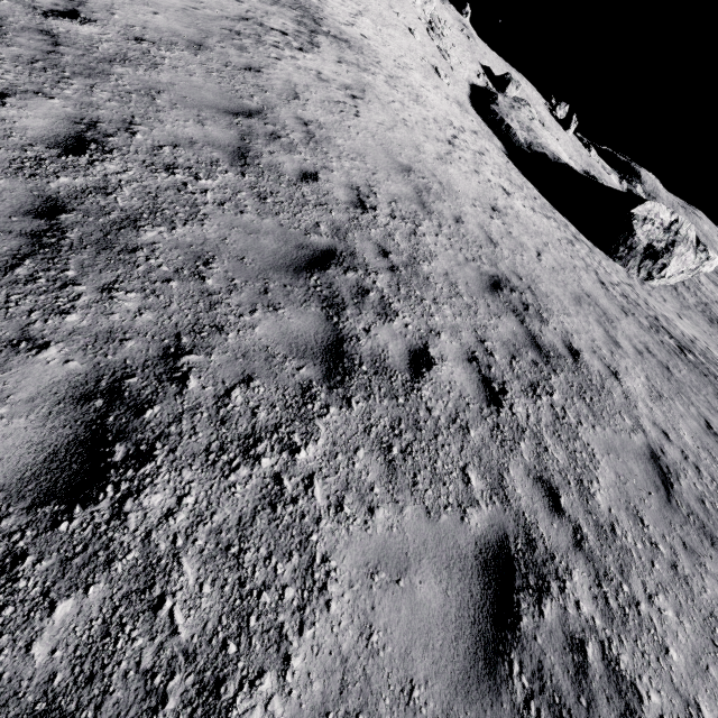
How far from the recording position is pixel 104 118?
4.77 m

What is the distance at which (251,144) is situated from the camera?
6.12 metres

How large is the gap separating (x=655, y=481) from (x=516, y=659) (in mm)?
3940

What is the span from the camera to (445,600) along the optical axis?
8.56 feet

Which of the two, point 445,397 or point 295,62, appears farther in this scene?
point 295,62

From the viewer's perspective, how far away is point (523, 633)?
8.87 feet

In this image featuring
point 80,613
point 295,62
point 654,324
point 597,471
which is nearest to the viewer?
point 80,613

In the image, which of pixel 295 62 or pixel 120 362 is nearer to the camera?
pixel 120 362

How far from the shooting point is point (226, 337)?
10.9ft

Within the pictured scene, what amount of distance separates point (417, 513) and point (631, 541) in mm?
2765

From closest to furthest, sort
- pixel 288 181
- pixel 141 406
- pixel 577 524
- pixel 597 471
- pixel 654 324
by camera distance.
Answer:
1. pixel 141 406
2. pixel 577 524
3. pixel 597 471
4. pixel 288 181
5. pixel 654 324

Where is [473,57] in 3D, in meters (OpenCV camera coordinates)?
(13.06, -34.22, 40.78)

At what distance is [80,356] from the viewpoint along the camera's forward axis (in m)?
2.64

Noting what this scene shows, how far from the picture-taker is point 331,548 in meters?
2.50

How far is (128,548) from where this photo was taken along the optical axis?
2.02 m

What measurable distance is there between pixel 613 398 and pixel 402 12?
3712 centimetres

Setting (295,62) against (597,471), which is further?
(295,62)

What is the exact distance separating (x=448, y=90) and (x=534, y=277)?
26.6m

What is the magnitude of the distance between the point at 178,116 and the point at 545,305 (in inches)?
304

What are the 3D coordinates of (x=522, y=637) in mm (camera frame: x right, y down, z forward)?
(1218, 2079, 2678)

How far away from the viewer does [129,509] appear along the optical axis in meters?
2.14

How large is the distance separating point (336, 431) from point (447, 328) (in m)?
2.69

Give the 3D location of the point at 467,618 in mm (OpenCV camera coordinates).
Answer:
(782, 1875, 2592)
